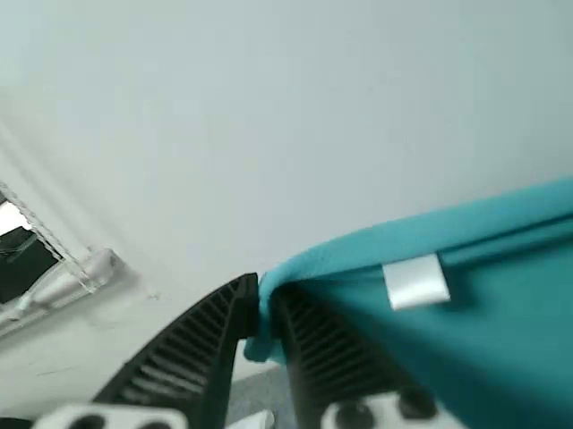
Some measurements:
the surface at (101, 357) depth value ... 62.4 cm.
the surface at (48, 58) depth value ... 43.7 cm.
the surface at (468, 77) depth value ... 39.3 cm.
the surface at (260, 155) depth value ... 44.9 cm.
the surface at (334, 125) depth value ... 42.6 cm.
